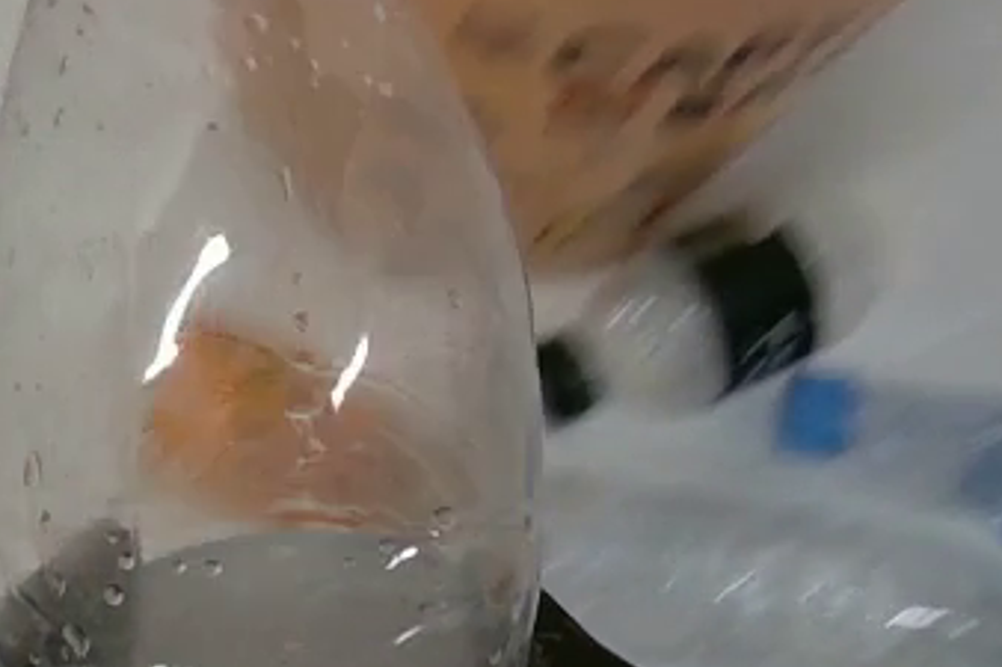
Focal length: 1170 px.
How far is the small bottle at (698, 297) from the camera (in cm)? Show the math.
Physical size ≈ 5.7 cm
Edges: (676, 242), (737, 390)
Size in the image = √((737 - 676)² + (390 - 242)²) = 160 px
Depth = focal length × physical size / size in the image = 1170 × 5.7 / 160 = 41.7 cm
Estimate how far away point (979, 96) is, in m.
0.49
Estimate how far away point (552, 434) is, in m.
0.44
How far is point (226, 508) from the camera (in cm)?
9.0
